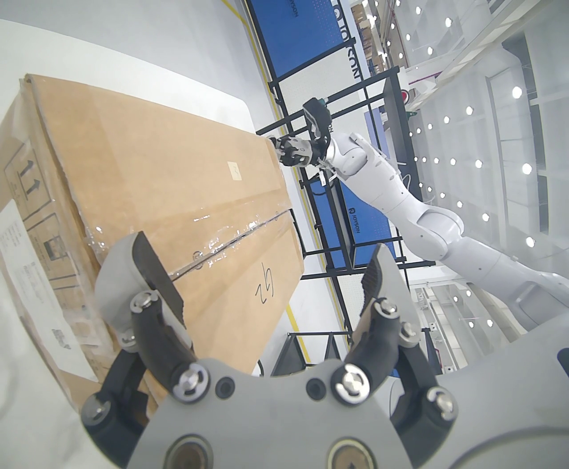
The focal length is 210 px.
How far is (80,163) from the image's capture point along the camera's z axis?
10.0 centimetres

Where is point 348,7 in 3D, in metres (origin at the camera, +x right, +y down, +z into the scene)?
(0.882, -2.653, 2.234)

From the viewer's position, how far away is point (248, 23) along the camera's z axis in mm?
2501

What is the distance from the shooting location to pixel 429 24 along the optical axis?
3200mm

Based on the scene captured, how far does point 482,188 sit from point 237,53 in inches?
182.21

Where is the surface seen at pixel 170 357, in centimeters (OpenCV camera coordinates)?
(-3.3, 3.9, 6.7)

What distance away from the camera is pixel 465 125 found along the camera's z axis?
11.929 ft

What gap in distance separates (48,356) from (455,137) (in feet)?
18.322

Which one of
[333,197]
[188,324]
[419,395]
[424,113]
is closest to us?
[419,395]

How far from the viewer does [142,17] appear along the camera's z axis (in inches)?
43.22

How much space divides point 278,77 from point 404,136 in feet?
8.425

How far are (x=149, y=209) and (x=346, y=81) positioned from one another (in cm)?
309.3

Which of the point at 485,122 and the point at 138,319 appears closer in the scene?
the point at 138,319

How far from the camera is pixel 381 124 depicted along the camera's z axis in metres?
2.523

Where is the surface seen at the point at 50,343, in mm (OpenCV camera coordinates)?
(-176, 83, 154)

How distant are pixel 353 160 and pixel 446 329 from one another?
5023mm

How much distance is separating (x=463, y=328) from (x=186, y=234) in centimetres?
554.7

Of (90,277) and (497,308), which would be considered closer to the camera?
(90,277)

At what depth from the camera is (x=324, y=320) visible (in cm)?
269.6

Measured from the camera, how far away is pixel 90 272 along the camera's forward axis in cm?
10.1

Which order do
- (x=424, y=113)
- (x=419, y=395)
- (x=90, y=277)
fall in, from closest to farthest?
(x=419, y=395) → (x=90, y=277) → (x=424, y=113)

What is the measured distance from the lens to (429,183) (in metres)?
4.389

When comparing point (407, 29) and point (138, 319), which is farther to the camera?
point (407, 29)
